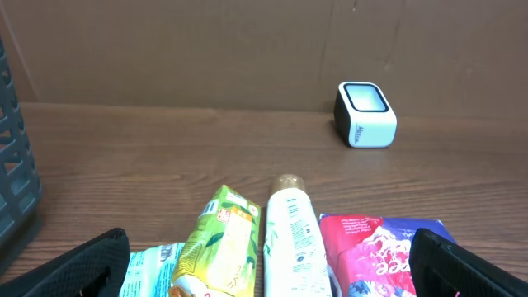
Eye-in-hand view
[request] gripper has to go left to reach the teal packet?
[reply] yes
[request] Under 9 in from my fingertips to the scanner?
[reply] no
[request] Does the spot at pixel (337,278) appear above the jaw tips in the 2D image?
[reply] No.
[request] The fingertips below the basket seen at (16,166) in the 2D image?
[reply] Yes.
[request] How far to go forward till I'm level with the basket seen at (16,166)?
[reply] That'd be 5.6 in.
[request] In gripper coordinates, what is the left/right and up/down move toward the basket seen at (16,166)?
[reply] The gripper should go 9.1 in left and 2.0 in down.
